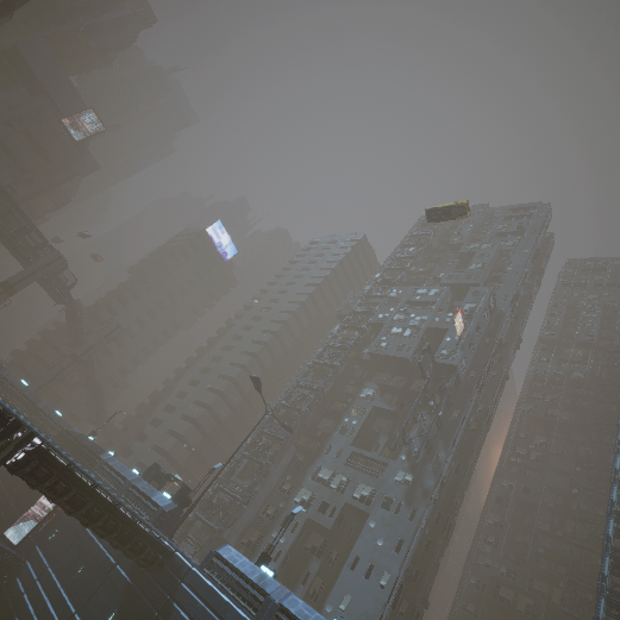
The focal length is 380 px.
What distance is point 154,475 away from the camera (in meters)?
35.9

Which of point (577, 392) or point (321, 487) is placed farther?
point (577, 392)

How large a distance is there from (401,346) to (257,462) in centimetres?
2286

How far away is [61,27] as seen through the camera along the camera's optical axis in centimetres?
7995

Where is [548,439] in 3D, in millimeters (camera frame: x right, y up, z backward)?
(38016, -20766, -60388)

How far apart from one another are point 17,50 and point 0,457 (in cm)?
8013

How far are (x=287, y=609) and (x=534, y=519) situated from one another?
50750 mm

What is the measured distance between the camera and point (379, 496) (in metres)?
37.6

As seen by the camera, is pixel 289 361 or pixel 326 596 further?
pixel 289 361

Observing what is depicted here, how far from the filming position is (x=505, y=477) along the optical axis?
58.3 metres

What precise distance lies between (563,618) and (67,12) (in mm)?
130542

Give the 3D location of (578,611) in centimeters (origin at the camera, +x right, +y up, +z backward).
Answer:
(3106, -3480, -4341)

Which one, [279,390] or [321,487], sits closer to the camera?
[321,487]

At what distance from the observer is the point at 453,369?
43748 millimetres

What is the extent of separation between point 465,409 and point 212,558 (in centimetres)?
2981

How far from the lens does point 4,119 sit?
64.5 meters

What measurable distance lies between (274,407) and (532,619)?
39208 millimetres

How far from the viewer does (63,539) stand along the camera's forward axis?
99.4 ft

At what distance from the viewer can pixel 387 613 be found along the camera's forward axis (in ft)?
101

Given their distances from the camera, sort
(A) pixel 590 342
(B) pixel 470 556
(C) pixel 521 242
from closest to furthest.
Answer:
(B) pixel 470 556
(C) pixel 521 242
(A) pixel 590 342

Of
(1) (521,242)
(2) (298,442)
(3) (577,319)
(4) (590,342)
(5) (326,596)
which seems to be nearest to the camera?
(5) (326,596)

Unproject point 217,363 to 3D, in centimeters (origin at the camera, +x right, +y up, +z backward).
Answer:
(-1710, -993, -7016)

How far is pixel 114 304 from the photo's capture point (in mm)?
79090
